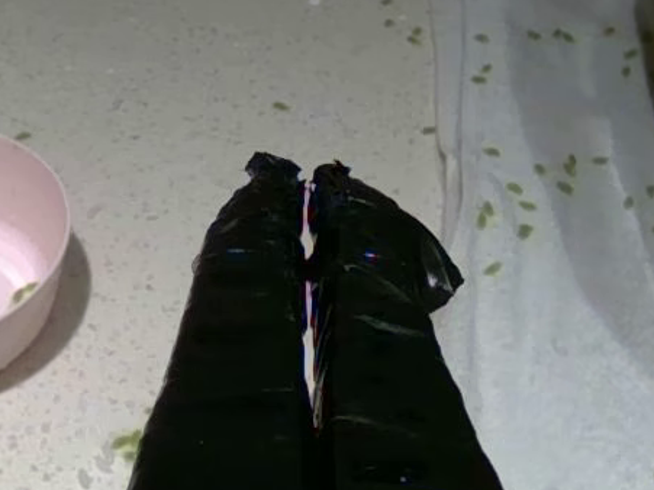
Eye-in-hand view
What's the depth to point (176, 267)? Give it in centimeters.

41.5 centimeters.

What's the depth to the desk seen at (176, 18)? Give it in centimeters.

54.7 centimeters.

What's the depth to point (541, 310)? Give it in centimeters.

41.9 centimeters.

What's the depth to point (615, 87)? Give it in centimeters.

53.3 centimeters.

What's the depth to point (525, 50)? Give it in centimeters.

54.9 centimeters.

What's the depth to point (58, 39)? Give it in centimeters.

52.0 centimeters.

